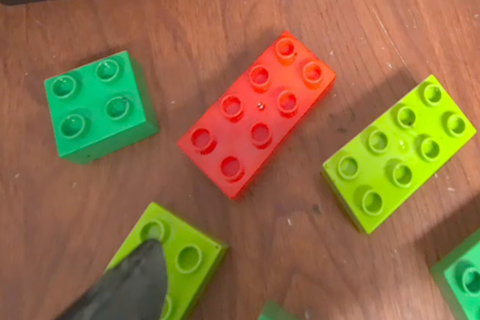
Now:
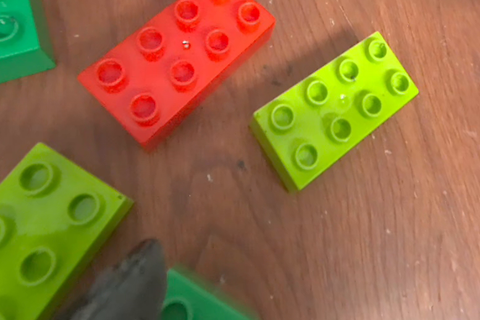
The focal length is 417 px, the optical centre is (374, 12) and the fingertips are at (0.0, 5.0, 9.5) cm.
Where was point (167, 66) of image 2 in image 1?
[246, 128]
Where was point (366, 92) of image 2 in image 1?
[424, 137]
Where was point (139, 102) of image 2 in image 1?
[226, 162]
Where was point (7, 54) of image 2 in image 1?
[122, 128]
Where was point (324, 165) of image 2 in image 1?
[389, 210]
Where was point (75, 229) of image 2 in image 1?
[184, 277]
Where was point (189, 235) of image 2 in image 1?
[276, 275]
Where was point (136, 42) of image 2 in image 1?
[220, 109]
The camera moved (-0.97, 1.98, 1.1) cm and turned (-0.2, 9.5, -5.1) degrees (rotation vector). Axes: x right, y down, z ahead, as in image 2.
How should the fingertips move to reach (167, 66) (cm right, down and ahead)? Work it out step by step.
Match in image 1: (246, 128)
Lens distortion: small, but non-square pixels can throw off triangulation
Depth ≈ 15.3 cm
Right of the camera ≈ -7.6 cm
Down from the camera ≈ 1.8 cm
From the fingertips = (right, down, depth) - fingertips = (-7.6, 1.8, 15.3) - (0.0, 5.0, 9.5) = (-7.6, -3.2, 5.8) cm
Would closing now pinch that exact spot? no
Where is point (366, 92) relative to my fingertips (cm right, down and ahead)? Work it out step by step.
Match in image 1: (424, 137)
Lens distortion: small, but non-square pixels can throw off triangulation
Depth ≈ 17.2 cm
Right of the camera ≈ -0.3 cm
Down from the camera ≈ 3.1 cm
From the fingertips = (right, down, depth) - fingertips = (-0.3, 3.1, 17.2) - (0.0, 5.0, 9.5) = (-0.3, -1.9, 7.7) cm
Would closing now pinch that exact spot? no
